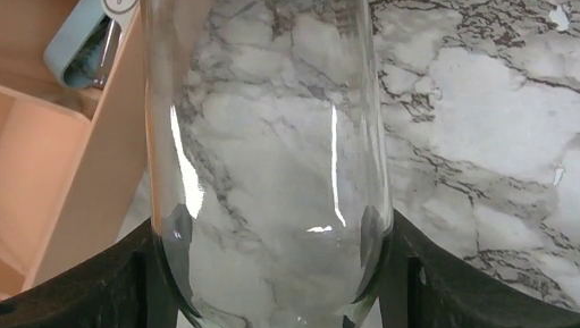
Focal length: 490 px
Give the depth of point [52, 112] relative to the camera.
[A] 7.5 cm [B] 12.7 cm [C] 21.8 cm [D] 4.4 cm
[C]

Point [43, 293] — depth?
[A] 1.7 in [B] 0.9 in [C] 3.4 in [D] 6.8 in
[C]

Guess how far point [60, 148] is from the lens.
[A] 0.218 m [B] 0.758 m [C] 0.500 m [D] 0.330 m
[A]

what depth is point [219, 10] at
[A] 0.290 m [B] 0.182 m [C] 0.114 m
[C]

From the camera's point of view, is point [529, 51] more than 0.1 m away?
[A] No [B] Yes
[B]

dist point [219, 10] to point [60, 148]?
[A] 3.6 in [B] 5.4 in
[B]

